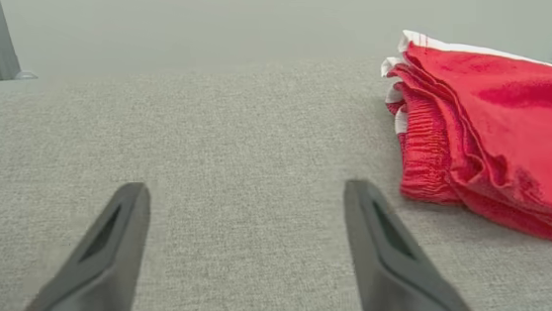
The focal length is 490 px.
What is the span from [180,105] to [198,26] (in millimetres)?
421

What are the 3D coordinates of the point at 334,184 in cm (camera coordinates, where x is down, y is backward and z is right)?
(1.7, -29.2, 3.4)

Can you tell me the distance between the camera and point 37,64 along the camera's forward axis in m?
0.734

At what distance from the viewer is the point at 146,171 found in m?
0.293

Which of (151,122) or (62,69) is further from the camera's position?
(62,69)

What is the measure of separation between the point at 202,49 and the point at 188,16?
58 mm

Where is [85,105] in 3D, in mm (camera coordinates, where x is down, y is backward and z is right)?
(-39, -368, -149)

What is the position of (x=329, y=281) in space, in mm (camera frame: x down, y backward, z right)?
(60, -233, 25)

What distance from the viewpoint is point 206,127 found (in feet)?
1.123

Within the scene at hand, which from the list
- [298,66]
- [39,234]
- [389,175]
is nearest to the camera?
[39,234]

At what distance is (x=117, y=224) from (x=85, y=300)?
1.9cm

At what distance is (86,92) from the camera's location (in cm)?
39.3

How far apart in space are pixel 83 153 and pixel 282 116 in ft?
0.468

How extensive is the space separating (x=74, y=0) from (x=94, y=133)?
458 millimetres

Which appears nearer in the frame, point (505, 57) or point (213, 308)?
point (213, 308)

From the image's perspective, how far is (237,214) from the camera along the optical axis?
0.267 m

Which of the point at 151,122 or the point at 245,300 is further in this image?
the point at 151,122

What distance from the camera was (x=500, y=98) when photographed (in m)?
0.331

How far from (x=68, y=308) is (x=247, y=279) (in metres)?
0.165

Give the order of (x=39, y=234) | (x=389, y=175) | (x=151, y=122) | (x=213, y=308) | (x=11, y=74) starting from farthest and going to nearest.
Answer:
(x=11, y=74)
(x=151, y=122)
(x=389, y=175)
(x=39, y=234)
(x=213, y=308)

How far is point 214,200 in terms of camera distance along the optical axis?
0.899 ft

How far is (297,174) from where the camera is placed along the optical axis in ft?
0.981

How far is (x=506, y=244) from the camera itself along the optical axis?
26.1cm
